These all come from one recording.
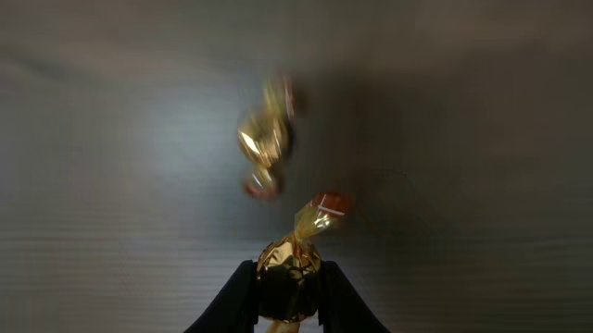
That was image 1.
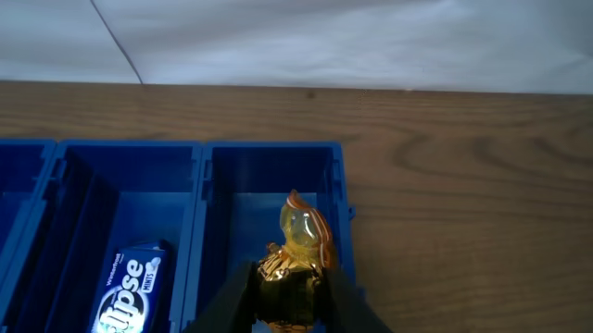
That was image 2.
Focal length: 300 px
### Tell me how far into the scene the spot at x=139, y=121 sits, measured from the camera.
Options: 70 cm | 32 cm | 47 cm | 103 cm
32 cm

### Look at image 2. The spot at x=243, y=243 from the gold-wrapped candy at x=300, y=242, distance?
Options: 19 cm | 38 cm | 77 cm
19 cm

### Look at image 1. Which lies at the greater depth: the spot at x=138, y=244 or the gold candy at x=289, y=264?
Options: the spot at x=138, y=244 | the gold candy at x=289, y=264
the spot at x=138, y=244

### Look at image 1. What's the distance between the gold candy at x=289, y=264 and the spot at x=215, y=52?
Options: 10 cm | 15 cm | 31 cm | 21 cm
10 cm

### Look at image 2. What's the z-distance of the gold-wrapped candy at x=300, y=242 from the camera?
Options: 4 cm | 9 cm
9 cm

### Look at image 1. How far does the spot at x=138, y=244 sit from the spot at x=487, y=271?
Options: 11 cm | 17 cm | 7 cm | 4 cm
17 cm

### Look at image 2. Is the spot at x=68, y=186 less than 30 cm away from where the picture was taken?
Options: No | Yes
Yes

